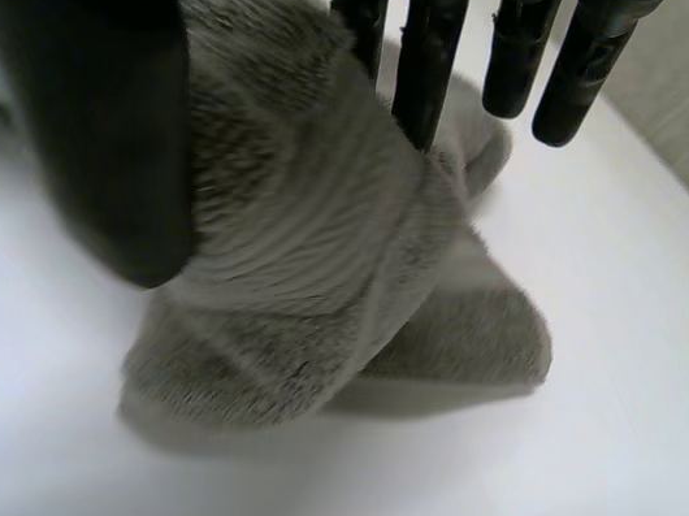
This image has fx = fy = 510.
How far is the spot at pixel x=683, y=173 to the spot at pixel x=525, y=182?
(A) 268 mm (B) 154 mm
A

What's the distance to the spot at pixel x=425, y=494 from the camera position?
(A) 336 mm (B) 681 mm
A

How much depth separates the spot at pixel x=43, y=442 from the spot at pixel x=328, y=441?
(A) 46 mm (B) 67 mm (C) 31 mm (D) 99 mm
A

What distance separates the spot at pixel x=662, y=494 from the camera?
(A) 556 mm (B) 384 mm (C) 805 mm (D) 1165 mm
B

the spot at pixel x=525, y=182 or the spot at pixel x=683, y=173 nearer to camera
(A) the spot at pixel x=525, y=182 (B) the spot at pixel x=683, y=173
A

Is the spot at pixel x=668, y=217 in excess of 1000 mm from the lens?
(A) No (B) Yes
A

